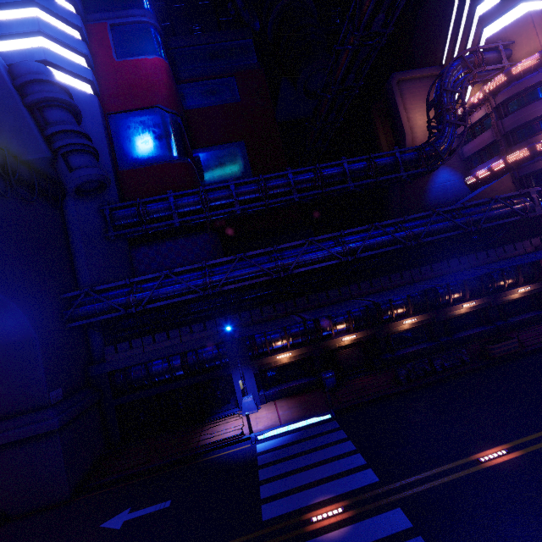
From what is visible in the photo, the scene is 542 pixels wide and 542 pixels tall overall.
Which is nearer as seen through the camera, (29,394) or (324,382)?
(29,394)

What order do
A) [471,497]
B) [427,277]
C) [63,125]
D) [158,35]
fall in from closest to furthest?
1. [471,497]
2. [63,125]
3. [427,277]
4. [158,35]

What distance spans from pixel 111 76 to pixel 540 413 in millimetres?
37414

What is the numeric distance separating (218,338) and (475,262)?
2111cm

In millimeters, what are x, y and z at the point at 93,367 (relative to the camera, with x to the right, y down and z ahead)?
(-11948, 6530, 18250)

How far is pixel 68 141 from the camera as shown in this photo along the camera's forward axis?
16656 mm

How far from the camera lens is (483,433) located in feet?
37.3

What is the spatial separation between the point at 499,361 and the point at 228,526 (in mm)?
18037

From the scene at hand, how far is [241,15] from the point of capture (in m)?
33.9

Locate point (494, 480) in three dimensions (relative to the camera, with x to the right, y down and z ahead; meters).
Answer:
(7.46, 7.01, 9.06)

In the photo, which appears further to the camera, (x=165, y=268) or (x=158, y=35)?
(x=158, y=35)

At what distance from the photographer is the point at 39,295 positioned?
1557cm

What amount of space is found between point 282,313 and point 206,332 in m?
5.61

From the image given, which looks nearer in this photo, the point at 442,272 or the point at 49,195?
the point at 49,195

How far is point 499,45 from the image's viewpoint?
26297mm

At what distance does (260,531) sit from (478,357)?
56.2 ft

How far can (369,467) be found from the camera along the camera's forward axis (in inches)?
435

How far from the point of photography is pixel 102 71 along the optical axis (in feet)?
80.0

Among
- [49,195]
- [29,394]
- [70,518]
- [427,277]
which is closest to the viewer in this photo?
[70,518]

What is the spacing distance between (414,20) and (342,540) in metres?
64.9

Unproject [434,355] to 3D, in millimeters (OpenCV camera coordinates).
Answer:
(10396, 5373, 17281)

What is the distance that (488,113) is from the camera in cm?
2823

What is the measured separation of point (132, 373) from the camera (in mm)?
18828
